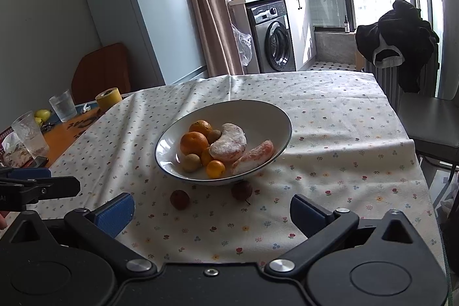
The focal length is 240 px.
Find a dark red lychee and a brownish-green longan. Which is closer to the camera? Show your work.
Dark red lychee: pixel (180, 199), depth: about 30.4 cm
Brownish-green longan: pixel (191, 162), depth: about 34.5 cm
Comparison: 30.4 < 34.5
Closer to the camera: dark red lychee
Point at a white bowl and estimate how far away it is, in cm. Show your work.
Position in the image: (282, 120)
Edge pixels: (157, 164), (290, 121)
Span in the image = sqrt((290 - 157)^2 + (164 - 121)^2) = 140 px
Physical span: about 20.3 cm
Distance from the camera = focal length * physical span / span in the image = 240 * 20.3 / 140 = 34.8 cm
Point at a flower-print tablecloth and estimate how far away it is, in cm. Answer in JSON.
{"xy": [334, 124], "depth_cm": 36.8}
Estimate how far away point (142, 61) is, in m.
1.229
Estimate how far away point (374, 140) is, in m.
0.308
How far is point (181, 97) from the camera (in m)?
0.638
